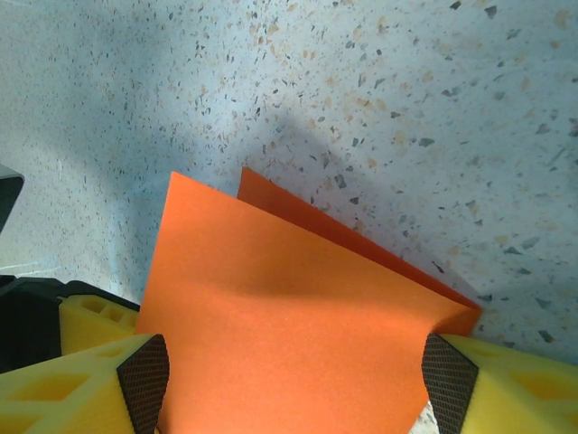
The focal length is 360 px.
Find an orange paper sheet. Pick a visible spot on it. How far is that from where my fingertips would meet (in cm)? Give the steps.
Where the fingertips would meet: at (295, 352), depth: about 9.3 cm
Orange paper sheet: at (293, 334), depth: about 11.0 cm
Ahead = object depth - fingertip depth = 11.0 - 9.3 = 1.7 cm
Right of the fingertips: about 0.0 cm
Down from the fingertips: about 0.1 cm
Total distance = sqrt(ahead^2 + right^2 + down^2) = sqrt(1.7^2 + 0.0^2 + 0.1^2) = 1.7 cm
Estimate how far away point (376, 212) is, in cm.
10.3
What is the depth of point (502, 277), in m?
0.083
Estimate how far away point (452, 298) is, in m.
0.091
